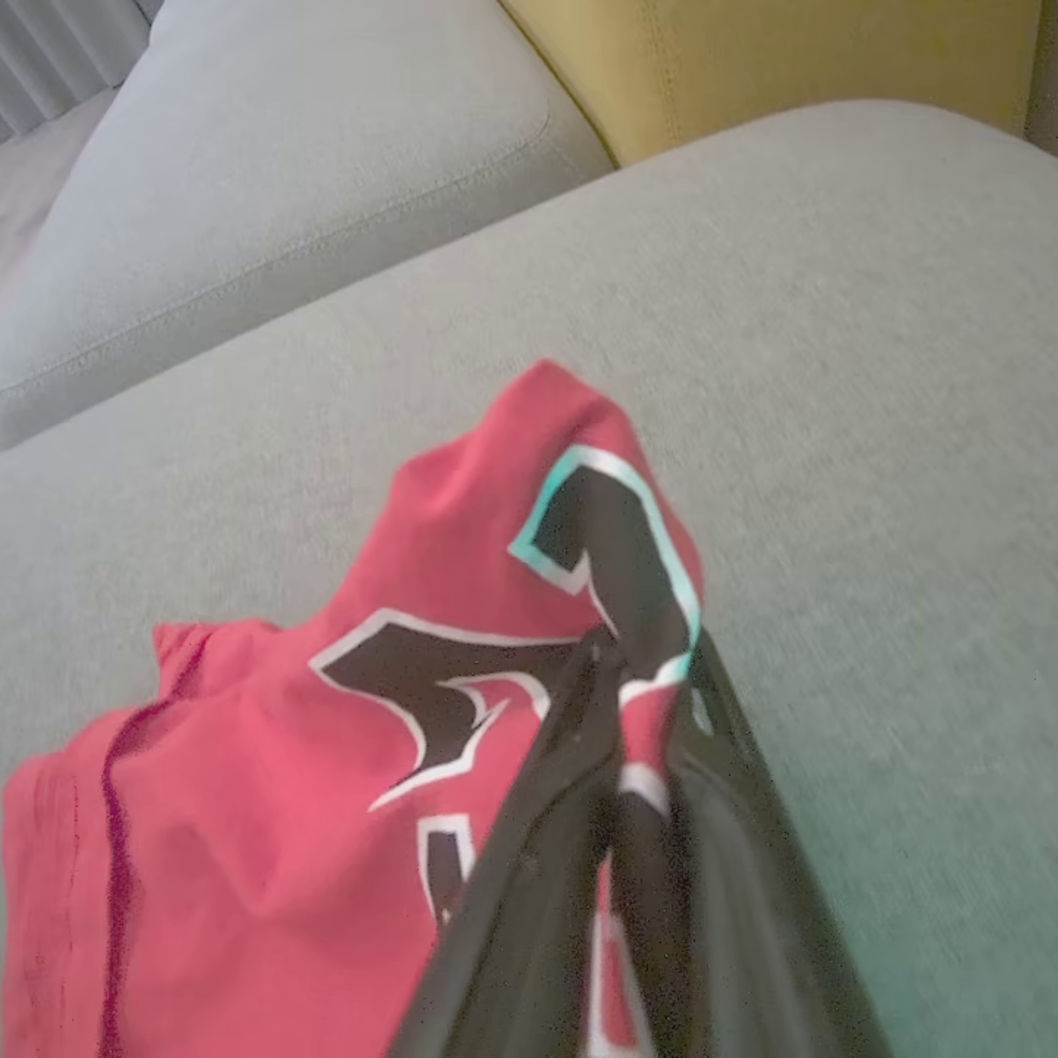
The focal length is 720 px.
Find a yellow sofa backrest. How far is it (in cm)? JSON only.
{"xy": [676, 68], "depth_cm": 46.4}
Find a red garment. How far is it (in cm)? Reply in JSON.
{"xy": [246, 832], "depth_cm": 15.8}
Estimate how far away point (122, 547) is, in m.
0.281
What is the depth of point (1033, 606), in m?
0.184
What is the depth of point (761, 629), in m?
0.195
